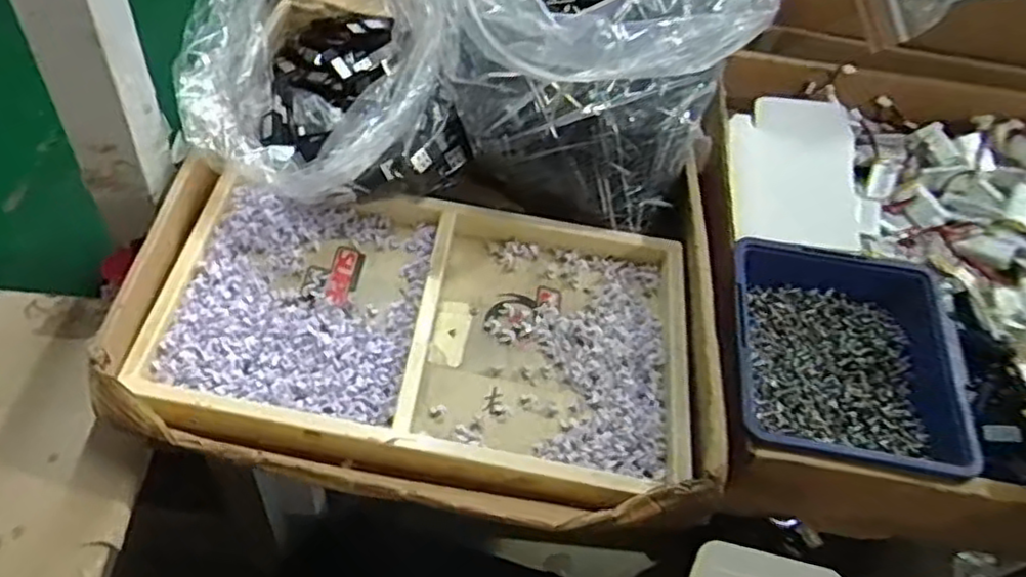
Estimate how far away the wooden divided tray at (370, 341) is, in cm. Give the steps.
Edges: (121, 366), (691, 467)
Physical size: about 36.7 cm
Apparent size = sqrt((691 - 121)^2 + (467 - 366)^2) = 579 px
Focal length: about 720 px
Distance from the camera = focal length * physical size / apparent size = 720 * 36.7 / 579 = 45.6 cm
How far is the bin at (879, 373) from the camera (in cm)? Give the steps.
Edges: (739, 362), (965, 362)
Physical size: about 13.3 cm
Apparent size = 965 - 739 = 226 px
Distance from the camera = focal length * physical size / apparent size = 720 * 13.3 / 226 = 42.4 cm
